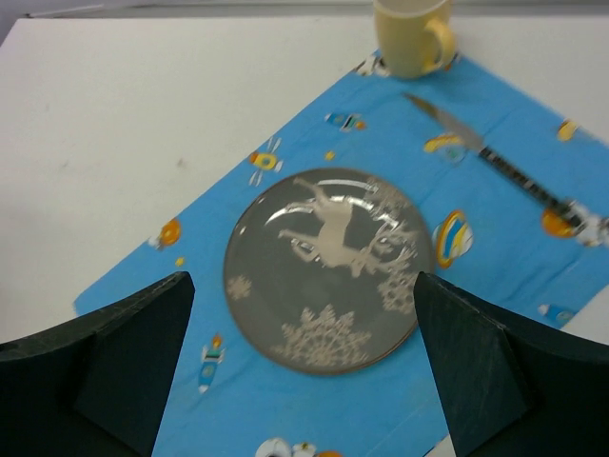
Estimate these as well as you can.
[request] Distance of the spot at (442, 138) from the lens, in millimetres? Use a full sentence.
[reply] In this image, the depth of the spot at (442, 138) is roughly 411 millimetres.
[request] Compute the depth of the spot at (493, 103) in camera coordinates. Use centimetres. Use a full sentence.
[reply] From where the picture was taken, the spot at (493, 103) is about 41.4 centimetres away.
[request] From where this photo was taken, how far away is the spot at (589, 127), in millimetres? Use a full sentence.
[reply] The spot at (589, 127) appears at a camera distance of 380 millimetres.
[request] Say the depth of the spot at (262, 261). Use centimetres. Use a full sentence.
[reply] The spot at (262, 261) appears at a camera distance of 39.9 centimetres.
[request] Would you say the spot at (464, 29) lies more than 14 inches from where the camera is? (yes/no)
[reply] Yes.
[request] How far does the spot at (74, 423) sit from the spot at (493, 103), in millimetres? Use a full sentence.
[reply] The distance from the spot at (493, 103) to the spot at (74, 423) is 463 millimetres.
